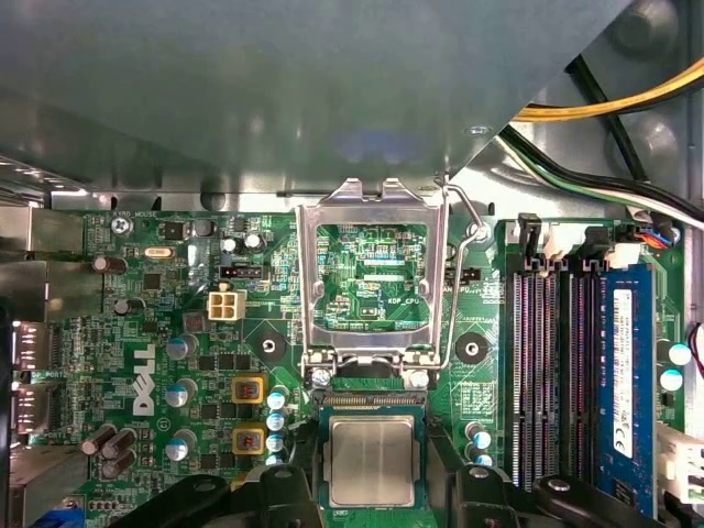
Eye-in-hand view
pixel of the cpu - (372, 461)
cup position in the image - not in frame
